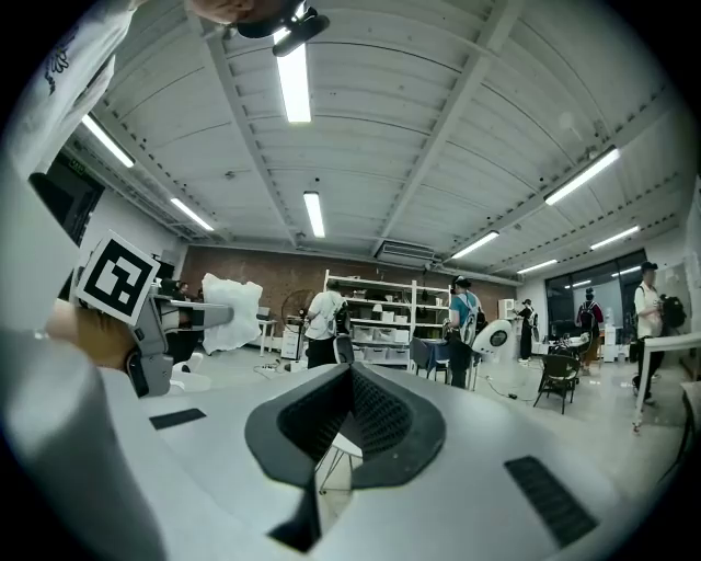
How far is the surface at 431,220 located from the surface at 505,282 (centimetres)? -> 396.0 cm.
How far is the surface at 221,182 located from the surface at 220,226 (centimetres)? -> 186.4 cm.
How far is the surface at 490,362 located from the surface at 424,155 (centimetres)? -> 489.2 cm.
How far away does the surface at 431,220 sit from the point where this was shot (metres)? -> 2.749 m.
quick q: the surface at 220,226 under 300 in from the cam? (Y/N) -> Y.
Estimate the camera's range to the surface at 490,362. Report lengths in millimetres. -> 3352 mm.
